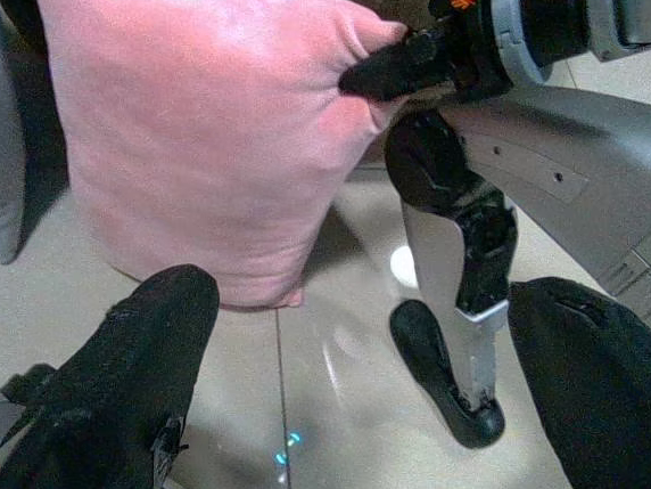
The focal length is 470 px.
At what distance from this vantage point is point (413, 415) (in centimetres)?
62.1

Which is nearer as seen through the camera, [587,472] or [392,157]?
[587,472]

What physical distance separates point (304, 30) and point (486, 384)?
17.93 inches

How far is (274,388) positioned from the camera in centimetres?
59.9

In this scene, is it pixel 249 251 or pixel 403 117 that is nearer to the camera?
pixel 403 117

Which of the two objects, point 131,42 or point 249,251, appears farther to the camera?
point 249,251

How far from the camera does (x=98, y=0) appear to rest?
296 mm

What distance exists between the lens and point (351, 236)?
2.280 ft

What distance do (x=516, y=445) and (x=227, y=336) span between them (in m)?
0.41

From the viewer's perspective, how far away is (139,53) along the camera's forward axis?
0.996 feet

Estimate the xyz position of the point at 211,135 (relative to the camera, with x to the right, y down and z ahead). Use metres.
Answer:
(-0.083, -0.079, 0.338)

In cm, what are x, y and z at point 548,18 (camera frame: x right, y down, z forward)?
(10.7, -10.8, 22.4)

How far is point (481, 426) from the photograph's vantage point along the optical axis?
0.58 metres

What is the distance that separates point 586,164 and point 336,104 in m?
0.16

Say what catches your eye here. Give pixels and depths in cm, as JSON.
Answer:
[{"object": "pink pillow", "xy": [205, 130], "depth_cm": 33.7}]

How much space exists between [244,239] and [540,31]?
295 millimetres

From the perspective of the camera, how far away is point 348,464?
0.58 m

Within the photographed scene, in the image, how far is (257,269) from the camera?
19.47 inches
